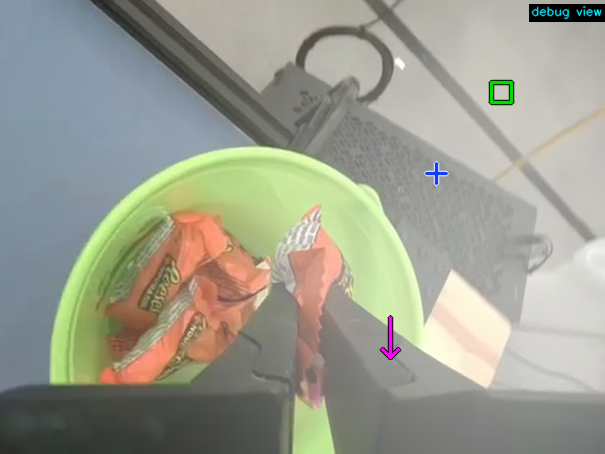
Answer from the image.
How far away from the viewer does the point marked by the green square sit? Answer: about 176 centimeters
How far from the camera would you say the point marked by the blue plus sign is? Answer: about 75 centimeters
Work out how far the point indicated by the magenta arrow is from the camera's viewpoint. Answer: about 7 centimeters
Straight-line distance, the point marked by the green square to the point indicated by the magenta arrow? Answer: about 196 centimeters
